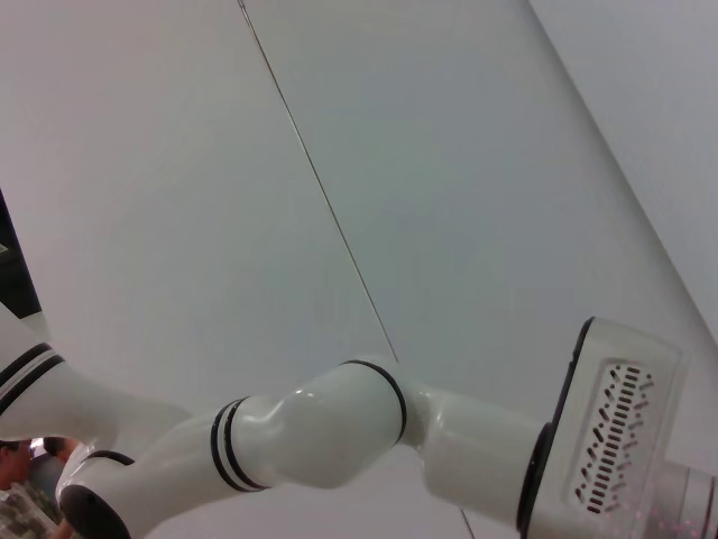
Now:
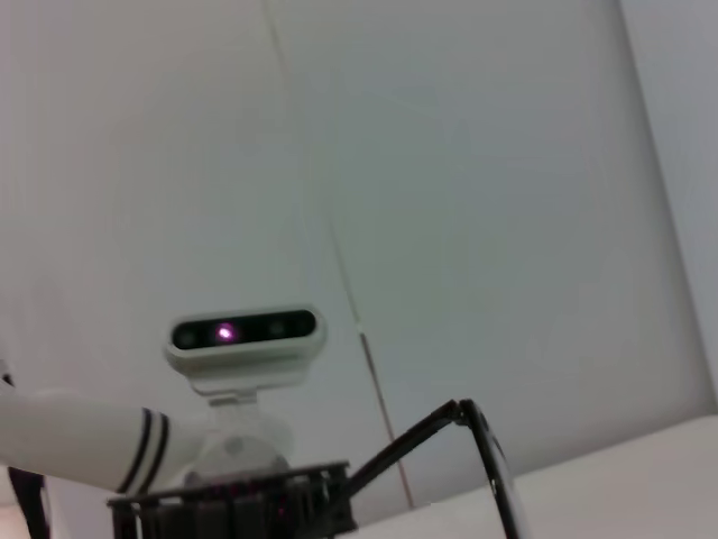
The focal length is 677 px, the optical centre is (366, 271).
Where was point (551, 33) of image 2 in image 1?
[566, 182]
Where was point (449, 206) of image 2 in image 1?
[506, 335]
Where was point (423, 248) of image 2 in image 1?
[490, 377]
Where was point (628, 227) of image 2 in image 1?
[677, 335]
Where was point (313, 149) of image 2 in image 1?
[379, 301]
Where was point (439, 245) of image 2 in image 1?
[504, 372]
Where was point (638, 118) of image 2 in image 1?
[660, 240]
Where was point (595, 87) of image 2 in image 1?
[614, 219]
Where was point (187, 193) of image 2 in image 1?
[277, 352]
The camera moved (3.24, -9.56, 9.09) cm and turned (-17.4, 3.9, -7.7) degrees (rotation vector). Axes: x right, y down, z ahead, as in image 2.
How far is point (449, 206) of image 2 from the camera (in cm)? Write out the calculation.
Match in image 1: (506, 335)
Lens distortion: small
With the camera's turn undone = (506, 335) rotated by (17.4, -3.9, 7.7) degrees = (464, 143)
Shift in y = 143 - 206 = -63 px
Pixels from centre = 143 - 271 = -128 px
Depth = (focal length * move down - pixels from centre * move ahead) / shift = (677 * (-9.56) - (-128) * 9.09) / (-63) = (-6472.12 - (-1163.52)) / (-63) = -5308.6 / (-63) = 84.3 cm
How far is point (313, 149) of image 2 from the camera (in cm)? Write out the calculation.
Match in image 1: (379, 301)
Lens distortion: small
With the camera's turn undone = (379, 301) rotated by (17.4, -3.9, 7.7) degrees = (342, 90)
Shift in y = 90 - 149 = -59 px
Pixels from centre = 90 - 271 = -181 px
Depth = (focal length * move down - pixels from centre * move ahead) / shift = (677 * (-9.56) - (-181) * 9.09) / (-59) = (-6472.12 - (-1645.29)) / (-59) = -4826.83 / (-59) = 81.8 cm
